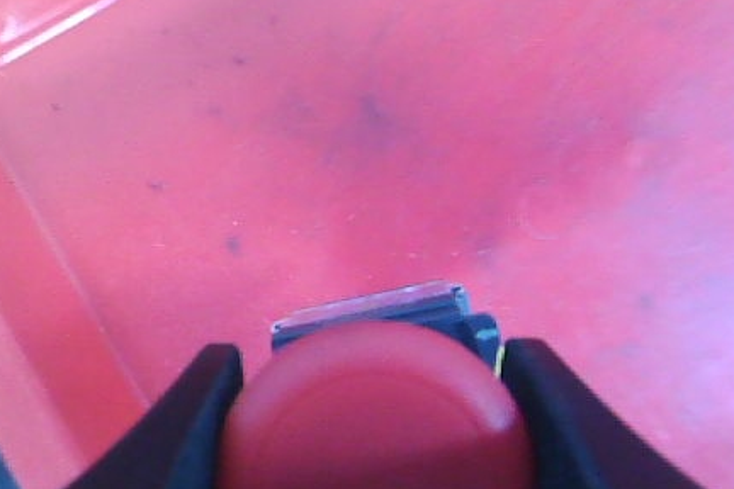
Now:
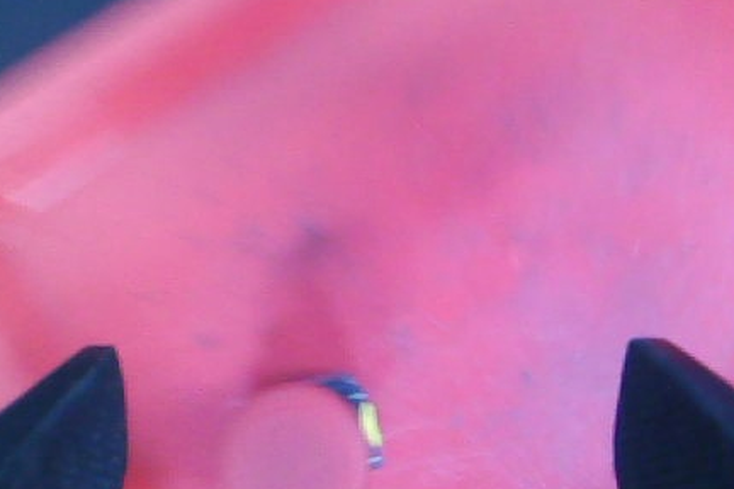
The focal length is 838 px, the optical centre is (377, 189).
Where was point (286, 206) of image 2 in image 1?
[343, 78]
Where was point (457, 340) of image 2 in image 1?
[560, 254]
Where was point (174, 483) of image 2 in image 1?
hidden
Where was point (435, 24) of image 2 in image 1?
out of view
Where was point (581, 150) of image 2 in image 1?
[726, 18]
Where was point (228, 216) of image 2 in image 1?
[269, 88]
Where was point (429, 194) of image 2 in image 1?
[527, 68]
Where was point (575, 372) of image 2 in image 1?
[709, 299]
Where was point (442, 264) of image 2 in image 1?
[543, 157]
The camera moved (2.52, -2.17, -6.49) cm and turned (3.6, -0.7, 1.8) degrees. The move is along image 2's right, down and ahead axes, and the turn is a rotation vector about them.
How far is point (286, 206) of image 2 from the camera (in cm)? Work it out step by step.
Match in image 1: (343, 78)
Lens distortion: small
Corrected for the turn = (343, 78) rotated by (-3.6, 0.7, -1.8) degrees = (351, 132)
Shift in y = 132 - 206 = -74 px
Pixels from centre = 132 - 189 = -57 px
Depth = (focal length * move down - pixels from centre * move ahead) / shift = (838 * (-2.17) - (-57) * (-6.49)) / (-74) = (-1818.46 - 369.93) / (-74) = -2188.39 / (-74) = 29.6 cm
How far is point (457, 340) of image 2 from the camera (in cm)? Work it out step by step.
Match in image 1: (560, 254)
Lens distortion: small
Corrected for the turn = (560, 254) rotated by (-3.6, 0.7, -1.8) degrees = (575, 302)
Shift in x = 575 - 457 = 118 px
Pixels from centre = 575 - 377 = 198 px
Depth = (focal length * move right - pixels from centre * move ahead) / shift = (838 * 2.52 - 198 * (-6.49)) / 118 = (2111.76 - (-1285.02)) / 118 = 3396.78 / 118 = 28.8 cm
